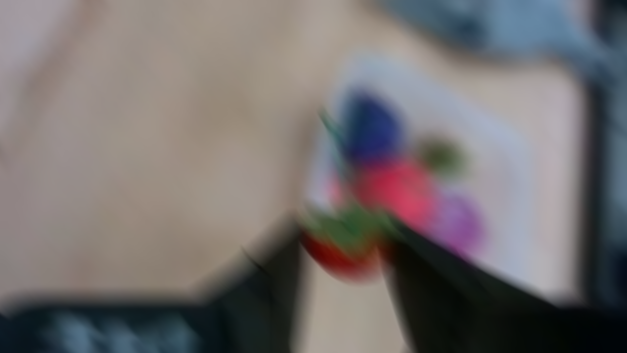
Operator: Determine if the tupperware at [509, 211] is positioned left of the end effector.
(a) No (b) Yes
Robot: a
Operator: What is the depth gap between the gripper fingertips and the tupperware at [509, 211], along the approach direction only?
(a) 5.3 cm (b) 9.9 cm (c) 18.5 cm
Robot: c
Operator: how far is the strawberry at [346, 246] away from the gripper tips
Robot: 1.9 cm
